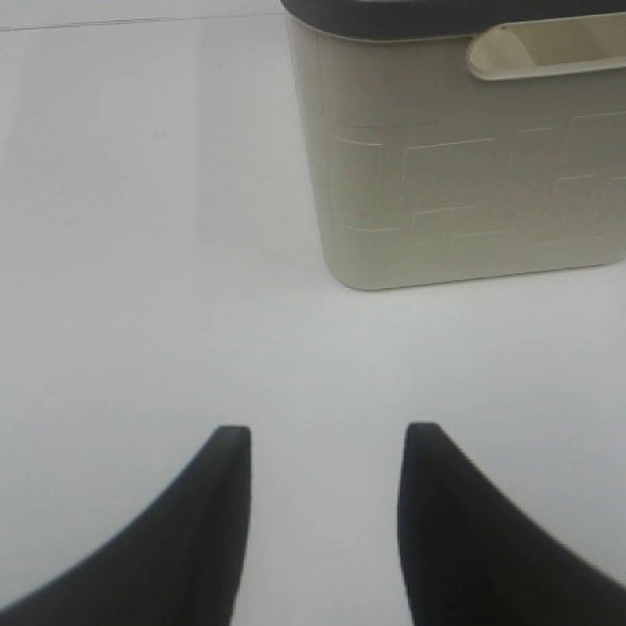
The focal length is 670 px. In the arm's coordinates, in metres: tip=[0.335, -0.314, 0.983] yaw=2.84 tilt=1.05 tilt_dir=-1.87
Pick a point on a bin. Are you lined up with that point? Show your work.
Bin: pixel (488, 175)
Where the gripper would land if it went straight down: below the image
Error right in the image ~ 0.092 m
Error up in the image ~ 0.226 m
Image right, in the arm's axes = (cos(yaw), sin(yaw)) = (cos(2.84), sin(2.84)) = (-0.955, 0.297)
Image up, in the arm's axes = (-sin(yaw), cos(yaw)) = (-0.297, -0.955)
Move = error right * image right + error up * image up = 0.092 * (-0.955, 0.297) + 0.226 * (-0.297, -0.955) = (-0.155, -0.189) m
Target = tip + move = (0.335, -0.314) + (-0.155, -0.189) = (0.180, -0.503) m
Length of the move = sqrt((-0.155)**2 + (-0.189)**2) = 0.244 m
Lined up (within 0.02 m)? 0.244 >= 0.02, so no
